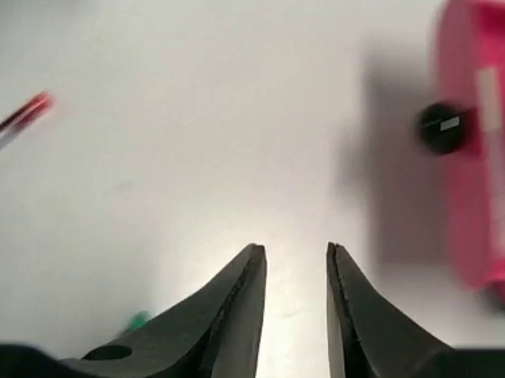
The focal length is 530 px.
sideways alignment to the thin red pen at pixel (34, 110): 15.8 centimetres left
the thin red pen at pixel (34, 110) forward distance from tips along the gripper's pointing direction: 14.9 centimetres
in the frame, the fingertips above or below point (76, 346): above
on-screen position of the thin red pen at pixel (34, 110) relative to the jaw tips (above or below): above
